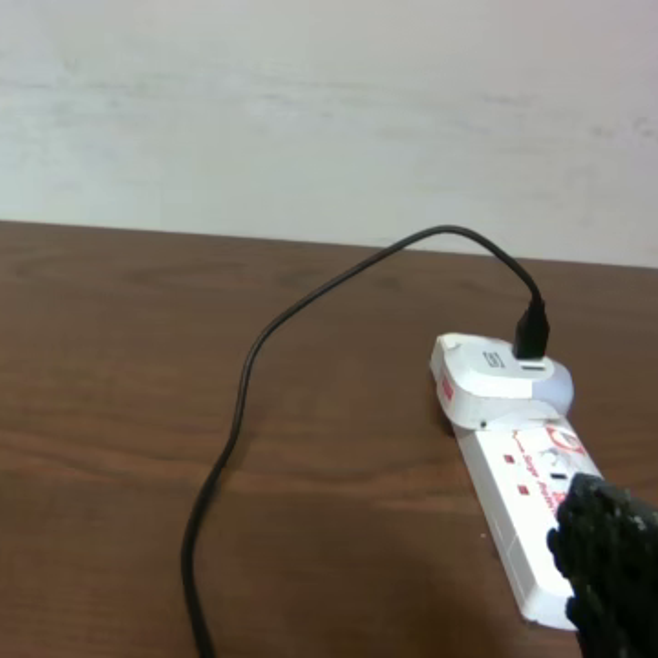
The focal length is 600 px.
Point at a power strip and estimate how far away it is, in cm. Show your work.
Position in the image: (503, 395)
Endpoints: (477, 494), (586, 452)
Apparent size = sqrt((586 - 477)^2 + (494 - 452)^2) = 117 px
Physical size: about 6.3 cm
Distance = focal length * physical size / apparent size = 600 * 6.3 / 117 = 32.3 cm
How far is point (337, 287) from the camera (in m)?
0.53
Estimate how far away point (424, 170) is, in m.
0.57
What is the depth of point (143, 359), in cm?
42.2
